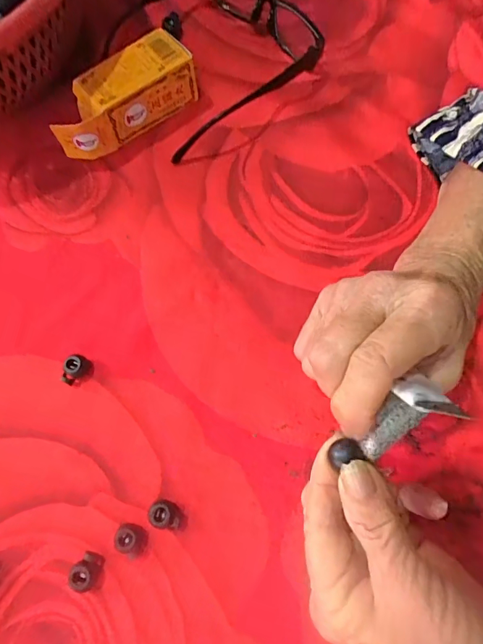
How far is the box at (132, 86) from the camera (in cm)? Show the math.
Edge pixels: (57, 140), (192, 54)
Physical size ≈ 12.0 cm
Size in the image = √((192 − 57)² + (140 − 54)²) = 160 px
Focal length ≈ 430 px
Distance from the camera = focal length × physical size ÷ size in the image = 430 × 12.0 ÷ 160 = 32.2 cm
